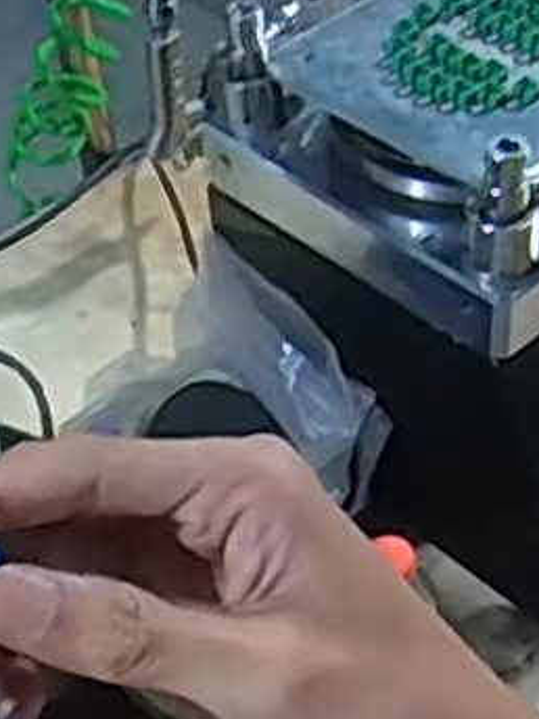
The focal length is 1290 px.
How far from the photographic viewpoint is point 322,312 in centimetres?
72.4

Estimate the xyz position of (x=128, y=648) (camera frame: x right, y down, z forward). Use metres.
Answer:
(-0.030, 0.062, 0.273)

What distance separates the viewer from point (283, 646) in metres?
0.276

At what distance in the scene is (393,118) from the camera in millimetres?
651

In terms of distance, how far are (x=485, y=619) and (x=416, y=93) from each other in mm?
306

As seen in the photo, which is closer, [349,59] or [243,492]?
[243,492]

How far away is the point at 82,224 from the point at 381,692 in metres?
0.787

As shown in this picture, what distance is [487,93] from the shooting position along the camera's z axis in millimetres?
649

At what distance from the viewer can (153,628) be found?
0.274 m

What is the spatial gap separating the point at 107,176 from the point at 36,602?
0.845m

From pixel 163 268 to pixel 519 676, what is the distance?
430 millimetres

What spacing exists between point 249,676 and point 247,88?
46.9 cm

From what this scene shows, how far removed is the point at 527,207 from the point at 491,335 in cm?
6.4

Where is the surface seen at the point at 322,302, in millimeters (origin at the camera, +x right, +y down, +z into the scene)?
(30, -31, 723)

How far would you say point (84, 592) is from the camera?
10.80 inches

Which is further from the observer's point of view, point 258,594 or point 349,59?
point 349,59

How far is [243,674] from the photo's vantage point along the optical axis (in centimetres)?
27.4

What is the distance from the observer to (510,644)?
74.1 centimetres

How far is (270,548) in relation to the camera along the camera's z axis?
28.8cm

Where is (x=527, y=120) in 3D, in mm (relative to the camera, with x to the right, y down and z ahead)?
(125, -115, 635)
